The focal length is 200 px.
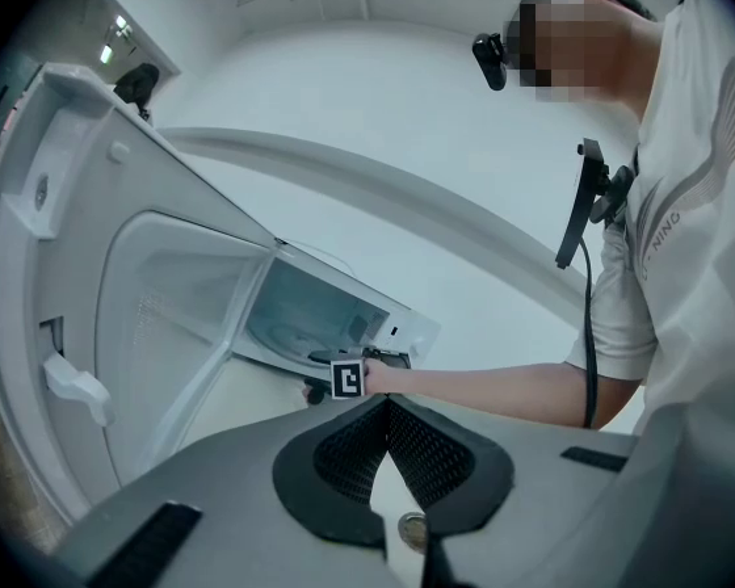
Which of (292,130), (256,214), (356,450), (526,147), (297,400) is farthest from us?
(256,214)

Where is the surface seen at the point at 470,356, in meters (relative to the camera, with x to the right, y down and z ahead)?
(0.427, 0.262, 0.738)

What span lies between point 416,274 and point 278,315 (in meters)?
0.54

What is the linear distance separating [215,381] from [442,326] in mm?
747

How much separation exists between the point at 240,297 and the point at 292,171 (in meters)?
0.94

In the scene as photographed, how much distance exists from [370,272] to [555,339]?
92.3cm

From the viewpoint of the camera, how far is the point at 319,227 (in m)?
0.88

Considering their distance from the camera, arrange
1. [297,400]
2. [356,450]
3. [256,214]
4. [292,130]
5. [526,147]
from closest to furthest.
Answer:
[356,450] < [297,400] < [526,147] < [292,130] < [256,214]

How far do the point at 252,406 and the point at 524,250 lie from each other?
39.92 inches

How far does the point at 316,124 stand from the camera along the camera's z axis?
0.77 meters

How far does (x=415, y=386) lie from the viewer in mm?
244

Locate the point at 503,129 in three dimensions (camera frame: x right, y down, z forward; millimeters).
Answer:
(603, -770, 632)

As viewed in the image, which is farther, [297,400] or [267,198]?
[267,198]

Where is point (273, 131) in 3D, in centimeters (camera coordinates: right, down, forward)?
(-48.9, -81.6, 80.4)

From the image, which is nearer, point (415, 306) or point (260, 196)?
point (415, 306)

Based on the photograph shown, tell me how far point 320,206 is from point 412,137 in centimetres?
51.2

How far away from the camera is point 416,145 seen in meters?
0.68

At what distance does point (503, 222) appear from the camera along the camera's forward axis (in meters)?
0.62

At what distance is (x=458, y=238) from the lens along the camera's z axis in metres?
0.79

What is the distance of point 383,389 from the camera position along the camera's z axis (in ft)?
0.83

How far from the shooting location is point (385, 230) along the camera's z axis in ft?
2.75

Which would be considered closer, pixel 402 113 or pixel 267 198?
pixel 402 113

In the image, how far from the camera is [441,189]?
66.8 cm
